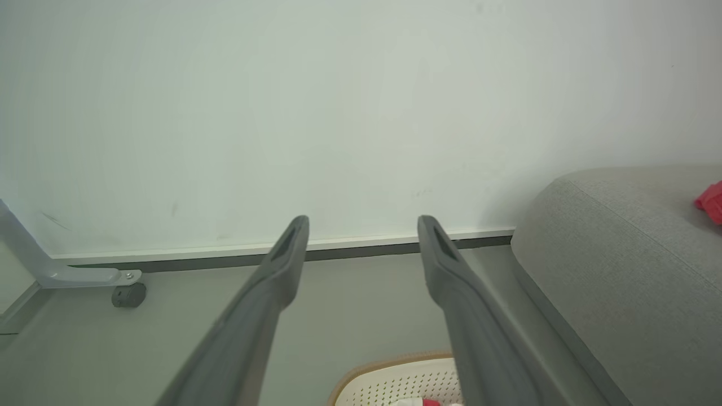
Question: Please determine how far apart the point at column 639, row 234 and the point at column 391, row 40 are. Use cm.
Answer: 52.3 cm

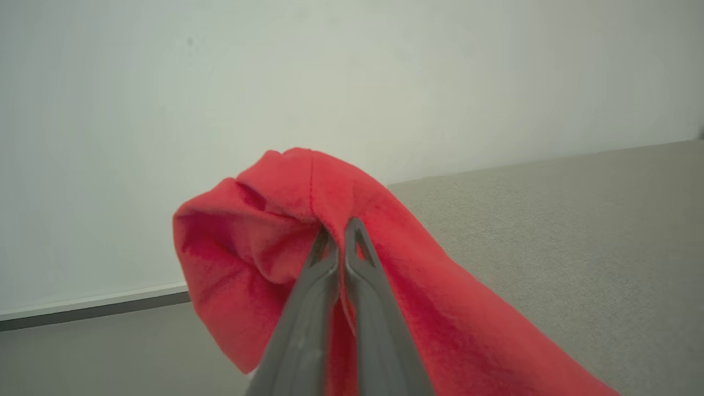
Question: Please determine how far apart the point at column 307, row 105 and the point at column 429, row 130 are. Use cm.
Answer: 26.3 cm

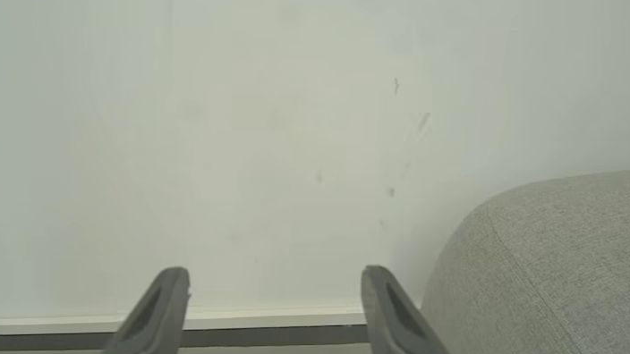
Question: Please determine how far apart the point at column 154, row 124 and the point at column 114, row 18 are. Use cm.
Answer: 11.2 cm

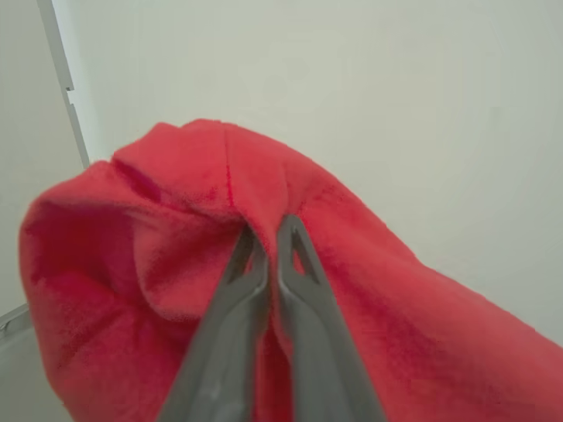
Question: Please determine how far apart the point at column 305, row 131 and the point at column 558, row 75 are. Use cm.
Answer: 33.7 cm

